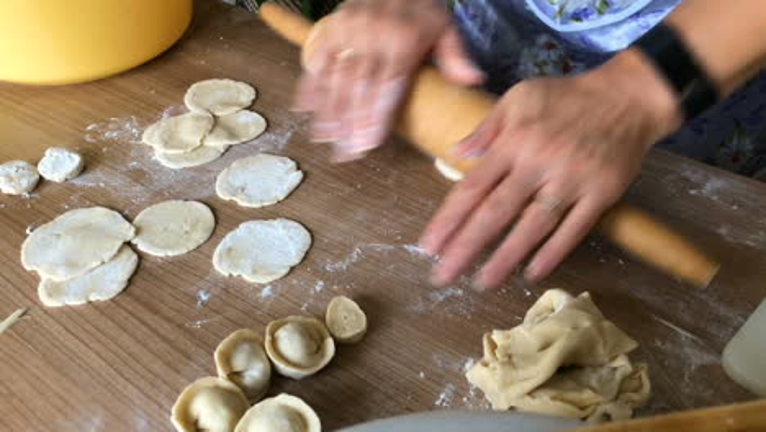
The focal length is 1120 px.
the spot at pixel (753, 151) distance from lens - 88 cm
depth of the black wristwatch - 65 cm
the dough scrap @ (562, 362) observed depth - 61 cm
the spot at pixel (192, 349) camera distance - 68 cm
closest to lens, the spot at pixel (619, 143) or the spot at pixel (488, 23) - The spot at pixel (619, 143)
